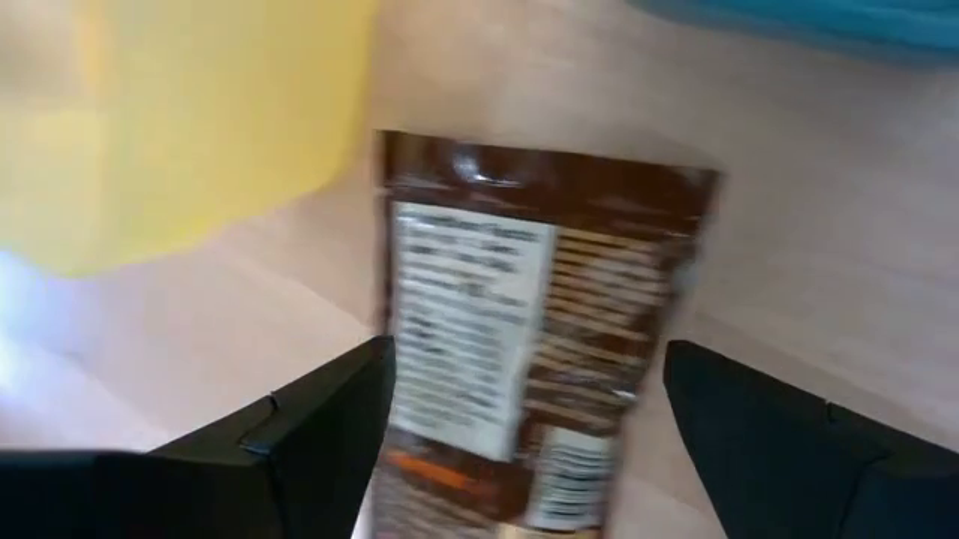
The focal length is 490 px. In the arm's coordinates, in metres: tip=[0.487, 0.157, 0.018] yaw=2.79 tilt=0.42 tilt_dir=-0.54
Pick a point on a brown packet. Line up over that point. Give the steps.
Brown packet: at (541, 249)
Spot straight below the gripper: (537, 348)
Error right in the picture ≈ 0.001 m
Error up in the picture ≈ 0.025 m
Picture right, in the arm's axes = (cos(yaw), sin(yaw)) = (cos(2.79), sin(2.79)) = (-0.939, 0.344)
Picture up, in the arm's axes = (-sin(yaw), cos(yaw)) = (-0.344, -0.939)
Move = error right * picture right + error up * picture up = 0.001 * (-0.939, 0.344) + 0.025 * (-0.344, -0.939) = (-0.010, -0.023) m
Target = tip + move = (0.487, 0.157) + (-0.010, -0.023) = (0.477, 0.134) m
Distance to move = sqrt((-0.010)^2 + (-0.023)^2) = 0.025 m
Lined up before moving (within 0.02 m)? 0.025 >= 0.02, so no
